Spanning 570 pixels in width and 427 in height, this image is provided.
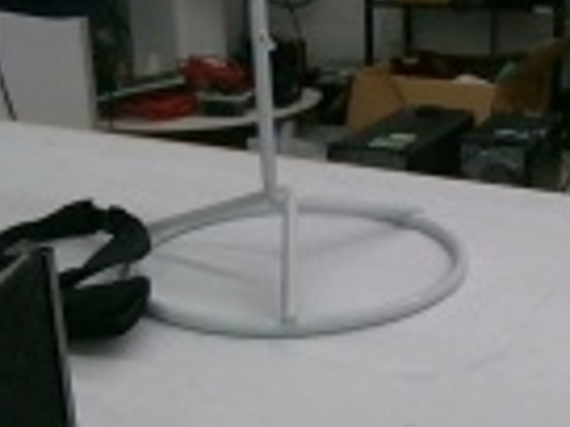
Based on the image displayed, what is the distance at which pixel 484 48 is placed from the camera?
3268 mm

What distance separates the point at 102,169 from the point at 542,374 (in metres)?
0.32

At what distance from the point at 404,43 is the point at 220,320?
3.26 meters

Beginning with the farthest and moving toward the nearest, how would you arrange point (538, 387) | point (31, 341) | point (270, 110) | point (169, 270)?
point (169, 270) → point (270, 110) → point (538, 387) → point (31, 341)

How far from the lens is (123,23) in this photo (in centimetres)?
330.7

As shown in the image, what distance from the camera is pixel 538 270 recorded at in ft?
1.17

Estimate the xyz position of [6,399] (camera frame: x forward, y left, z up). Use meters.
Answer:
(0.086, 0.026, -0.017)

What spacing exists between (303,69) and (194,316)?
129.86 inches

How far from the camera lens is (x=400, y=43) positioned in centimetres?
347.4

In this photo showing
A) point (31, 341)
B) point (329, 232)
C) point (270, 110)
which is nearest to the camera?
point (31, 341)

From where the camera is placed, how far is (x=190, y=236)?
0.41 meters

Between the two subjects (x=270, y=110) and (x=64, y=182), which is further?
(x=64, y=182)

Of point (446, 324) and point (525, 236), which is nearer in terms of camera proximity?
point (446, 324)

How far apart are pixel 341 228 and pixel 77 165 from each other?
189 mm

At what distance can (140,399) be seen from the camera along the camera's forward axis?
27.3cm

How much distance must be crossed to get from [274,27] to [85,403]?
11.534 feet

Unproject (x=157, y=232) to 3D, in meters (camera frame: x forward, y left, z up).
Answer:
(0.395, 0.053, -0.008)

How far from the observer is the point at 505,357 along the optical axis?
0.29m

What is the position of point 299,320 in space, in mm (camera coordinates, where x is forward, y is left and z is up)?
(313, -6, -37)

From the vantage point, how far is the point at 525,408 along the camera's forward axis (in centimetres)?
25.7

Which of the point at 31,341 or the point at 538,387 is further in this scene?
the point at 538,387

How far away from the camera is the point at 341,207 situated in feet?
1.41

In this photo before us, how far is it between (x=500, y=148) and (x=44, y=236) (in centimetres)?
146.6
